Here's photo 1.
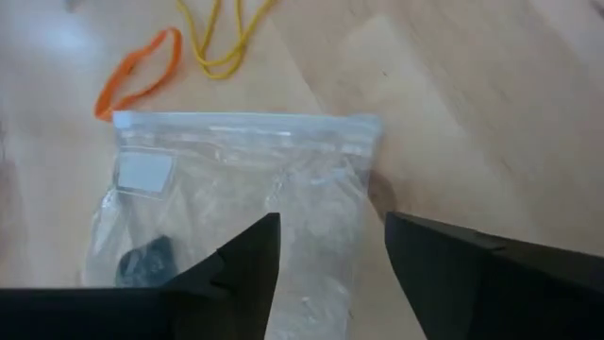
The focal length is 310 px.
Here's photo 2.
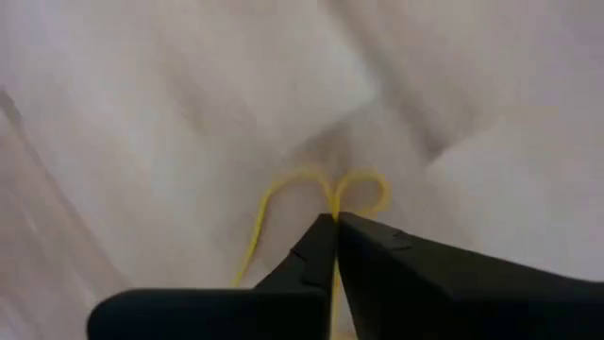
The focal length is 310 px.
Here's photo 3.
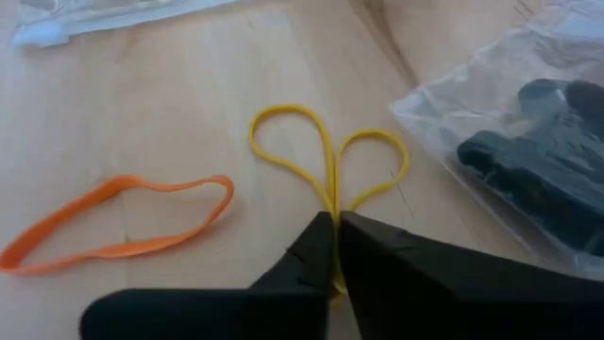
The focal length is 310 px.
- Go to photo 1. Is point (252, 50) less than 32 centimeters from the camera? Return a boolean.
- true
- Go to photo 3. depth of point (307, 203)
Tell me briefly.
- Somewhere near 10 centimeters.
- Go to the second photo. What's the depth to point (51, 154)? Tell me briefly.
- Approximately 12 centimeters.
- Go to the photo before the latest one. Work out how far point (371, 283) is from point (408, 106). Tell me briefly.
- About 7 centimeters.
